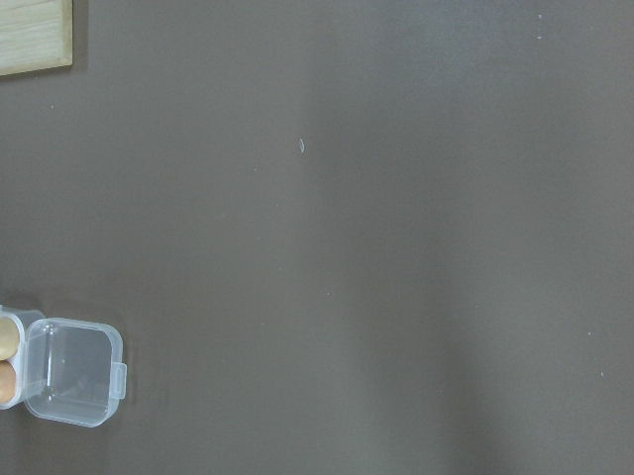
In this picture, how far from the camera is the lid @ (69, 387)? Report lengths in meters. 0.490
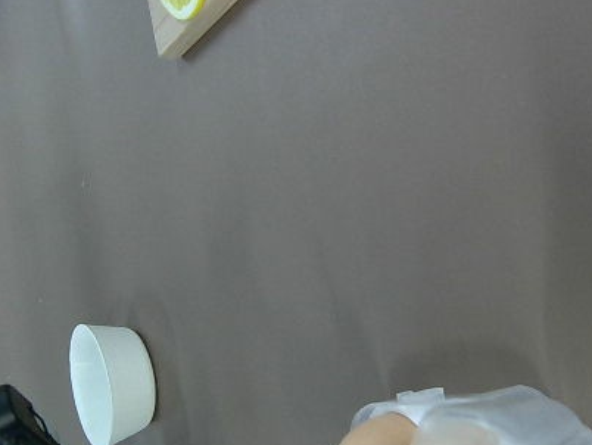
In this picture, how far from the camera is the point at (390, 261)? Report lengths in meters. 0.351
